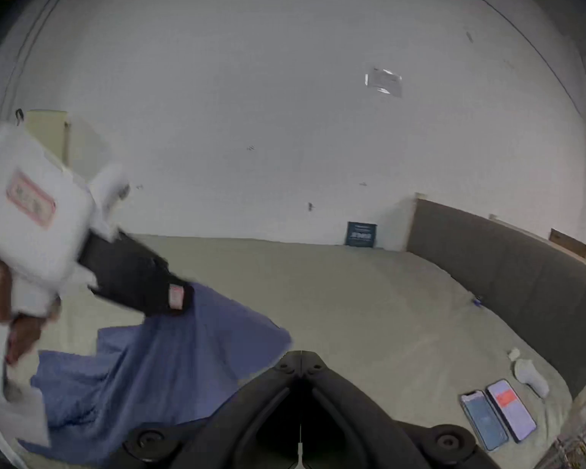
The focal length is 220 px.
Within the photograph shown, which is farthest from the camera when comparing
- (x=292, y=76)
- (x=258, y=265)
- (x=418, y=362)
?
(x=292, y=76)

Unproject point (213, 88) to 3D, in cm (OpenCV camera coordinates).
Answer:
(-41.9, -77.4, 93.8)

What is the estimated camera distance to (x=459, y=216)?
0.739m

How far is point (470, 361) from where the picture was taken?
327mm

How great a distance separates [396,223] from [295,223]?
1.972 feet

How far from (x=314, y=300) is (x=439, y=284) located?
0.489m

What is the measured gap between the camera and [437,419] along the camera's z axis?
0.219 meters

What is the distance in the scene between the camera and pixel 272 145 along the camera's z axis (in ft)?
3.441

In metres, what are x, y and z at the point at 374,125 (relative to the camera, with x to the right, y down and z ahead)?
(0.435, -0.604, 1.044)

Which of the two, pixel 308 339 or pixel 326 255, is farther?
pixel 326 255

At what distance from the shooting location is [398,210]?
3.870 ft

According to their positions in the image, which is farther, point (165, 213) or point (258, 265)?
point (165, 213)

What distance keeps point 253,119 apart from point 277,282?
822mm

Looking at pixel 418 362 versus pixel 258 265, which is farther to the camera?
pixel 258 265

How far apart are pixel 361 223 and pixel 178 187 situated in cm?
102.8

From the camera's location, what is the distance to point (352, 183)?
1126 millimetres

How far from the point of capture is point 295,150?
106.3cm

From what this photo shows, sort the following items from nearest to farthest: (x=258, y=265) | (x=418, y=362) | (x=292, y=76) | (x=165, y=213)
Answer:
(x=418, y=362), (x=258, y=265), (x=292, y=76), (x=165, y=213)

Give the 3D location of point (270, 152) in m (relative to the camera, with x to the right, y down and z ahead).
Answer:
(-0.114, -0.420, 1.057)

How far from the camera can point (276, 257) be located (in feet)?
2.960

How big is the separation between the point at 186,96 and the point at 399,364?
141.2 cm

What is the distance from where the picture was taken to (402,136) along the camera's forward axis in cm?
106.4

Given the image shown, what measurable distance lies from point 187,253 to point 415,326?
0.873 meters
